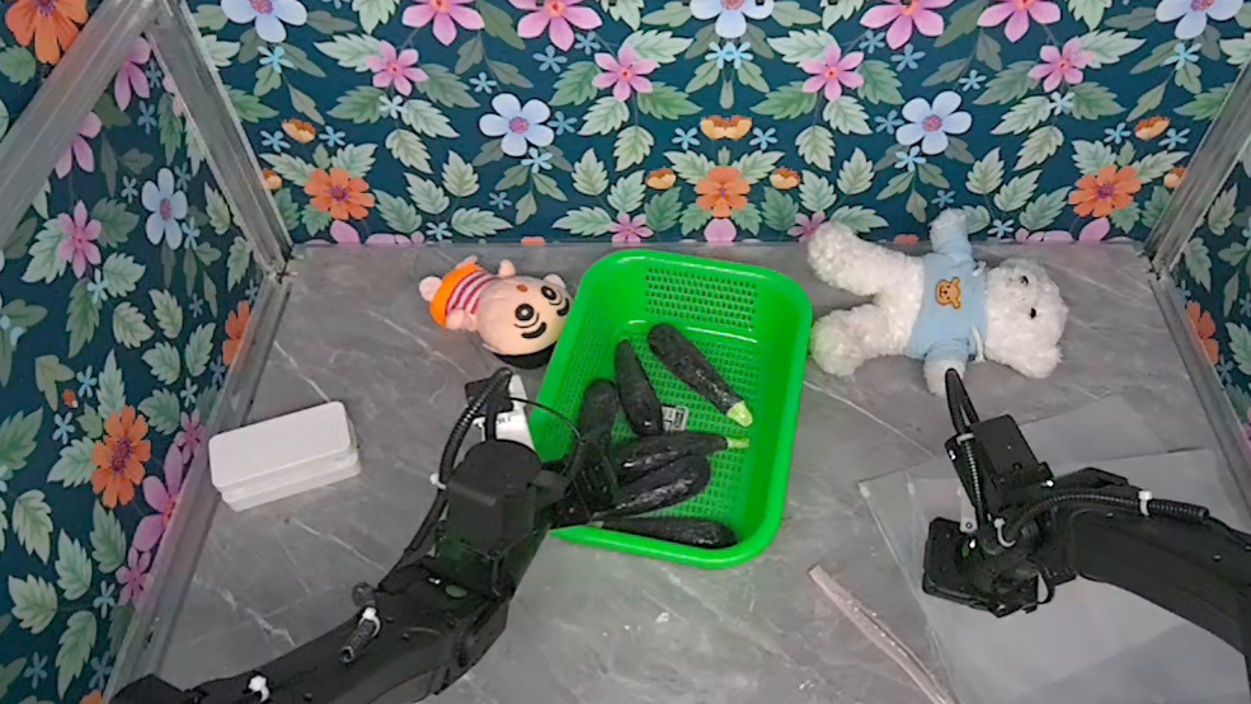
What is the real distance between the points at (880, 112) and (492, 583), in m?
0.725
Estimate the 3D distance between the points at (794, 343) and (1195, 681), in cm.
49.9
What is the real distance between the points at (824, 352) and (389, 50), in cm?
59.1
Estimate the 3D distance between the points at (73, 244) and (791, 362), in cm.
71.1
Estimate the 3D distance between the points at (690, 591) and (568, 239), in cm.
52.5
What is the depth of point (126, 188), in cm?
95.9
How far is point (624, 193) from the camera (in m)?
1.195
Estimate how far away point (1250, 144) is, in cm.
109.4
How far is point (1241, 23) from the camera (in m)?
1.017
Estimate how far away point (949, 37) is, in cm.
103.1
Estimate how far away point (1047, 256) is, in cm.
123.7
